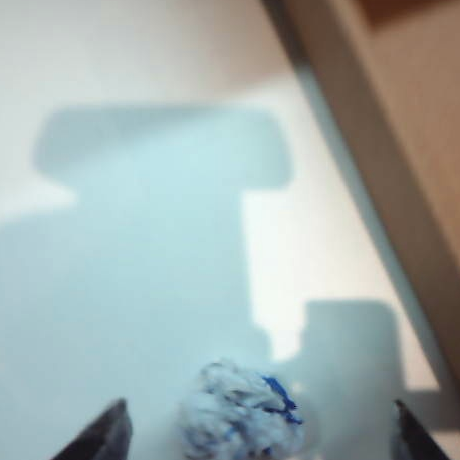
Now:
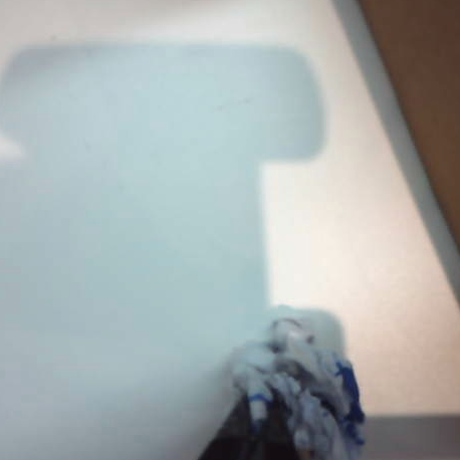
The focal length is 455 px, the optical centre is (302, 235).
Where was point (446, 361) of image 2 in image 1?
[392, 348]
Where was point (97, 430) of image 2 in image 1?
hidden
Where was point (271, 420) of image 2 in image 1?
on the gripper
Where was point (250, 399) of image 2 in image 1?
on the gripper
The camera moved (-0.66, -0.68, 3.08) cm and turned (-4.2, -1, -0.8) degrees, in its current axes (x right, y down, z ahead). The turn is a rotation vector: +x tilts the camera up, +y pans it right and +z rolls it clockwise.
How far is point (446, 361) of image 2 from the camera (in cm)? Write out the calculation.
Same point in image 1: (392, 348)
Lens distortion: small
Without the rotation = (392, 348) rotated by (4.2, 1, 0.8) degrees = (397, 315)
Parallax in x = 397 - 446 = -49 px
Pixels from centre = 397 - 302 = 95 px
Depth = (focal length * move right - pixels from centre * move ahead) / parallax = (455 * (-0.66) - 95 * 3.08) / (-49) = (-300.3 - 292.6) / (-49) = -592.9 / (-49) = 12.1 cm
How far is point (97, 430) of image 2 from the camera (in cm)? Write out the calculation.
Same point in image 1: hidden, so can't triangulate
Estimated depth ≈ 12.4 cm
